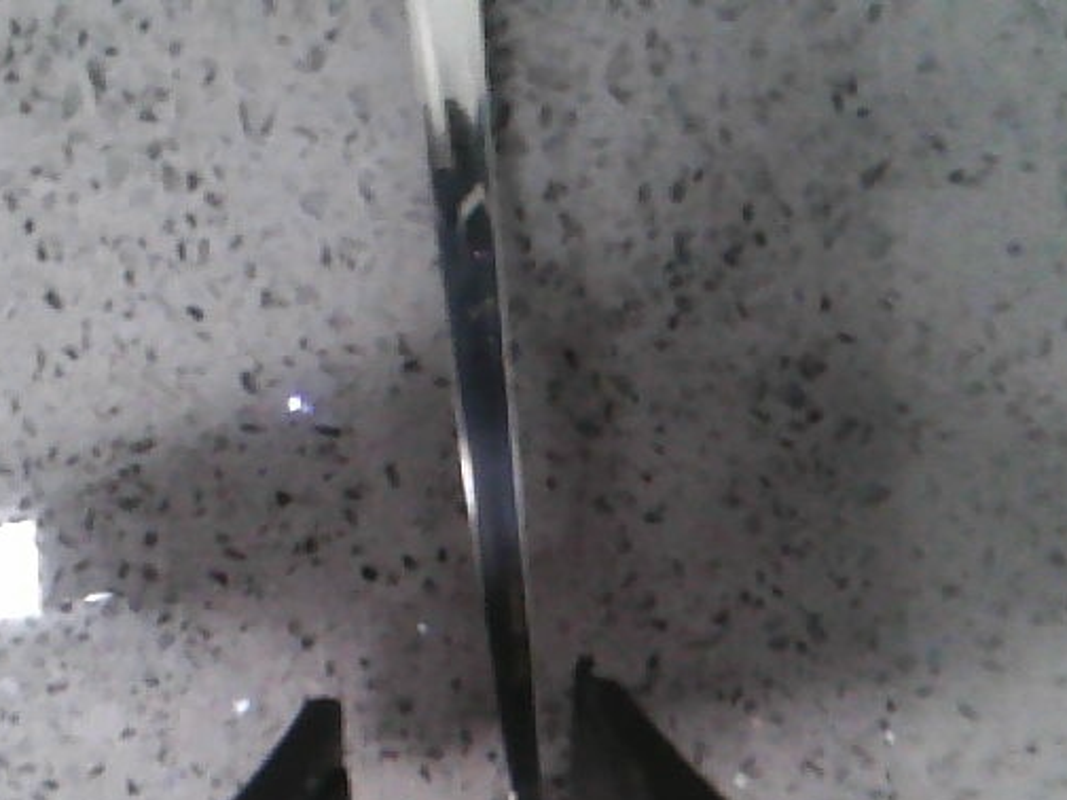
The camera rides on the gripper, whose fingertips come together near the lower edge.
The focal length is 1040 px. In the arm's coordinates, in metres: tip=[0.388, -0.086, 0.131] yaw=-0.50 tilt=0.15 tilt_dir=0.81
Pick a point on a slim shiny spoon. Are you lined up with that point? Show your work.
Slim shiny spoon: pixel (492, 532)
Where the gripper would land: (461, 685)
Offset right in the image ≈ 0.003 m
Offset up in the image ≈ 0.021 m
Image right, in the arm's axes = (cos(yaw), sin(yaw)) = (cos(-0.50), sin(-0.50)) = (0.878, -0.479)
Image up, in the arm's axes = (-sin(yaw), cos(yaw)) = (0.479, 0.878)
Move = offset right * image right + offset up * image up = 0.003 * (0.878, -0.479) + 0.021 * (0.479, 0.878) = (0.013, 0.017) m
Target = tip + move = (0.388, -0.086) + (0.013, 0.017) = (0.401, -0.069) m
Length of the move = sqrt(0.013^2 + 0.017^2) = 0.021 m
Lined up (within 0.02 m)? 0.021 >= 0.02, so no
